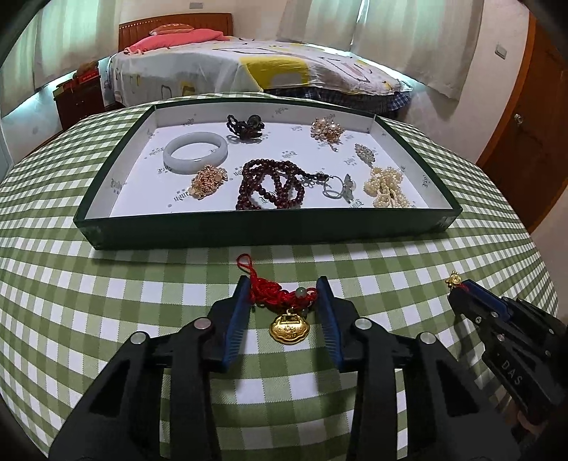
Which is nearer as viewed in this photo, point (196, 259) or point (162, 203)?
point (196, 259)

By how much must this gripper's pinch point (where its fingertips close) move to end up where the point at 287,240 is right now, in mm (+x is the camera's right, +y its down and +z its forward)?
(2, -27, 19)

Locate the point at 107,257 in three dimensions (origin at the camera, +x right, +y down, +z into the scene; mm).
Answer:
(-129, 21, 121)

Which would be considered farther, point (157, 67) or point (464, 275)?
point (157, 67)

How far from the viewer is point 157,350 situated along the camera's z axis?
0.212 ft

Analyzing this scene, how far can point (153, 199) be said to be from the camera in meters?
0.16

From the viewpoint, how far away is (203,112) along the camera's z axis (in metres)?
0.25

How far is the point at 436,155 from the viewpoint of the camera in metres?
0.34

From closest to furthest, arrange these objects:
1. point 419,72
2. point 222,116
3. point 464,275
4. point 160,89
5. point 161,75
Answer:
1. point 464,275
2. point 222,116
3. point 161,75
4. point 160,89
5. point 419,72

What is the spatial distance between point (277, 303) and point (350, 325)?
0.05m

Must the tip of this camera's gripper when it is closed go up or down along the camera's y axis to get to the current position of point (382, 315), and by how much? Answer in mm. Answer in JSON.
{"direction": "down", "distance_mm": 23}

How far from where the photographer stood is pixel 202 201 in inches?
6.53

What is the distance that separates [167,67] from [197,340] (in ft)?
2.73

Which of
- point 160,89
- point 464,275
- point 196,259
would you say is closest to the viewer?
point 196,259

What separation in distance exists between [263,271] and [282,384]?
71mm

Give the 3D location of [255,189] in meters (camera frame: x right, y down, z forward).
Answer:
(-0.021, -0.029, 0.158)

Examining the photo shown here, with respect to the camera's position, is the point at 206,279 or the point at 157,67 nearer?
the point at 206,279

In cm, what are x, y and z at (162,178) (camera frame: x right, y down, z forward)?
(-11.3, -4.7, 17.7)

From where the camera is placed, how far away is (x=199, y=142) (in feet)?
0.73

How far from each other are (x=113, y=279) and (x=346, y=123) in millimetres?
340

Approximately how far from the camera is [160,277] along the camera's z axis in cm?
12.2

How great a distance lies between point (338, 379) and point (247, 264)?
9.1 cm

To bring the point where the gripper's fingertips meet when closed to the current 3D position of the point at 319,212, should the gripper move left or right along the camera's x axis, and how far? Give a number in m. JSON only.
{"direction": "right", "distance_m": 0.021}

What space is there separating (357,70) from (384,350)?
1.21 m

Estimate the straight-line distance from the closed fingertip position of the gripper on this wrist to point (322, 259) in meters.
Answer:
0.04

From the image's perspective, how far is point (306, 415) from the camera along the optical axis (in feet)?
0.27

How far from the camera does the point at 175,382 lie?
0.05 metres
